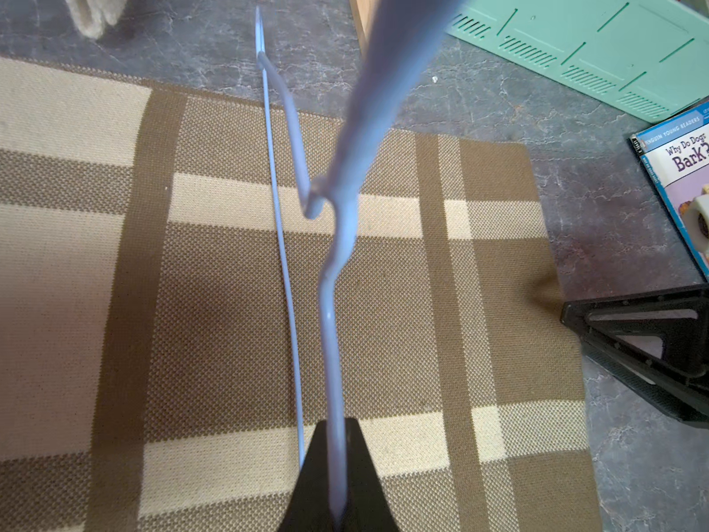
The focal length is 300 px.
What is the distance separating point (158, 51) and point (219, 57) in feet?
0.13

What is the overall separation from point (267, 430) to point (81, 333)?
0.357 feet

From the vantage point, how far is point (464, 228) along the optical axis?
0.795ft

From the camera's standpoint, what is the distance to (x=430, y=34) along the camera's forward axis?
38mm

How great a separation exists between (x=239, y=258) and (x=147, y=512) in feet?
0.42

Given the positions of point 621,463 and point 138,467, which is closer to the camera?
point 138,467

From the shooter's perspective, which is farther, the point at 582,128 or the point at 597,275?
the point at 582,128

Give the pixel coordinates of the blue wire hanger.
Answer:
[330,322]

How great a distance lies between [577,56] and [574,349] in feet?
0.90

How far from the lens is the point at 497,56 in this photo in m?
0.32

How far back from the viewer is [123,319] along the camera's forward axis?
0.506ft

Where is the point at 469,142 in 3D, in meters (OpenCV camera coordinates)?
(0.100, -0.100, 0.265)

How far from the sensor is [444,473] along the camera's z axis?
0.19m

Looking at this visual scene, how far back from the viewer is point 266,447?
6.47 inches

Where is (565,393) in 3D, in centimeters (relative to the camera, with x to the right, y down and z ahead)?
(15.5, 8.8, 23.0)

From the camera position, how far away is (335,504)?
0.213 feet

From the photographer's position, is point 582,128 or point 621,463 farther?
point 582,128

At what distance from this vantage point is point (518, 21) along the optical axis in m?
0.29
